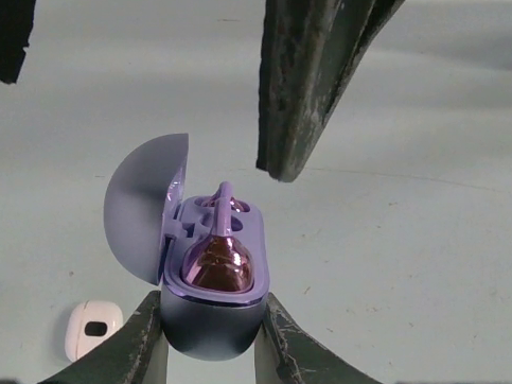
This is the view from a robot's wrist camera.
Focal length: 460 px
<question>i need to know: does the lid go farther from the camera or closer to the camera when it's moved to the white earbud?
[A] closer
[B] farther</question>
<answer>[B] farther</answer>
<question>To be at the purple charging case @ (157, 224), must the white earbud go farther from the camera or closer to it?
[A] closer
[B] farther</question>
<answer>[A] closer</answer>
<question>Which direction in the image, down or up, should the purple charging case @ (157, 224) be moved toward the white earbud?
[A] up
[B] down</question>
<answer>[B] down</answer>
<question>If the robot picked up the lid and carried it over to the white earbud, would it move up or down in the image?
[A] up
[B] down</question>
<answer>[B] down</answer>
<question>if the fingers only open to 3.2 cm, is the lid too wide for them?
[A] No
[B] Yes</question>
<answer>[A] No</answer>
